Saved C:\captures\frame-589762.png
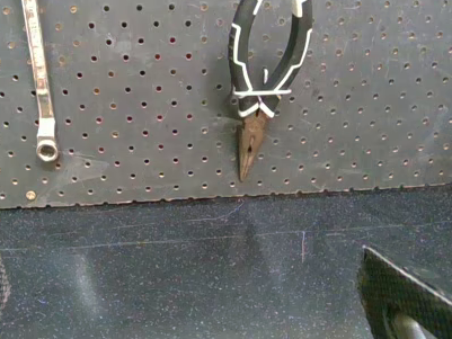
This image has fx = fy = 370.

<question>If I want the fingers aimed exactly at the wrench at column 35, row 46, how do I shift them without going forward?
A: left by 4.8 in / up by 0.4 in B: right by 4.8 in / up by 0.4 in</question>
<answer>A</answer>
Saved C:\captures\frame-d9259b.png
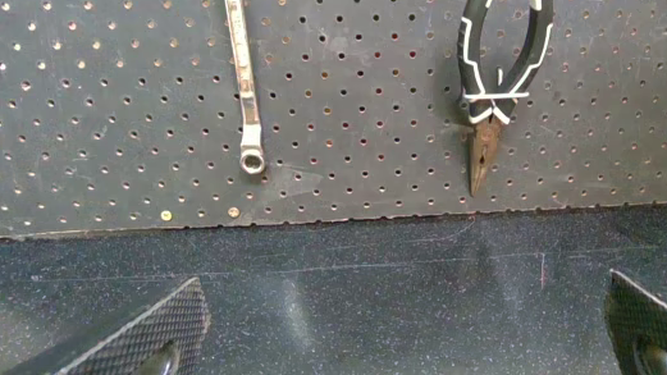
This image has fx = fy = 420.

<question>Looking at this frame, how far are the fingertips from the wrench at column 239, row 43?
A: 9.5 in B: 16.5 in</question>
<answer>A</answer>
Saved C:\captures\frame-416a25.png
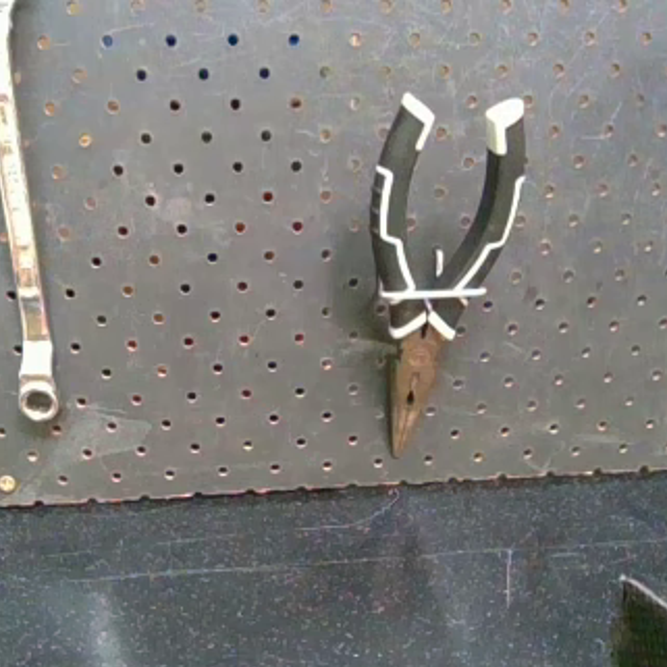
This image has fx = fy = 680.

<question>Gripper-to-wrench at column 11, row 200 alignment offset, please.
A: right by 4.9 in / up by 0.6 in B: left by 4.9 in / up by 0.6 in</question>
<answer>B</answer>
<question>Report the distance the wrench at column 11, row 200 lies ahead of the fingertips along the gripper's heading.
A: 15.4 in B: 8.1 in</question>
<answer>B</answer>
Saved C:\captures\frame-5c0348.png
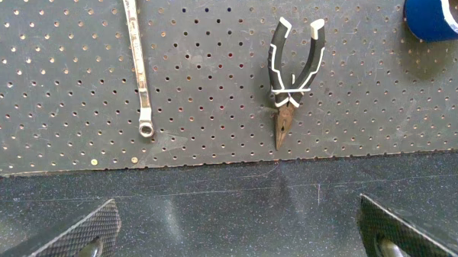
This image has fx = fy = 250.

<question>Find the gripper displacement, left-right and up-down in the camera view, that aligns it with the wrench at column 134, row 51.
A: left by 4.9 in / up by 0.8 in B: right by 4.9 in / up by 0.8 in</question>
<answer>A</answer>
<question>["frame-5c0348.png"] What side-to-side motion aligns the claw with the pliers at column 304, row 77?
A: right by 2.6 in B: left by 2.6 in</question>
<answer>A</answer>
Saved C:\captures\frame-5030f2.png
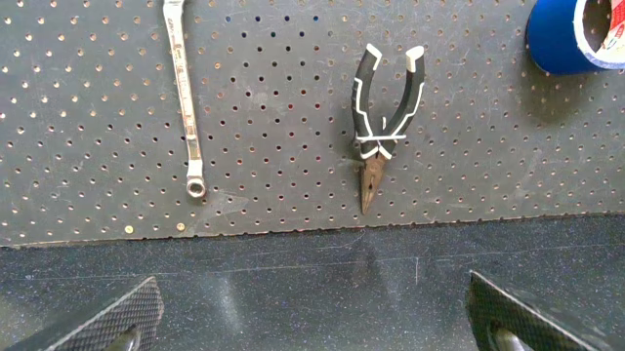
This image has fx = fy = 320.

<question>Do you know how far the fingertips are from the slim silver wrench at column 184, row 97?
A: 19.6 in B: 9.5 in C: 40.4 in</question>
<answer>B</answer>
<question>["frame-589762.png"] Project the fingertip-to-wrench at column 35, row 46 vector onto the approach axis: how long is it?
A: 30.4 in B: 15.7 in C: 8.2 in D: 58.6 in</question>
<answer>C</answer>
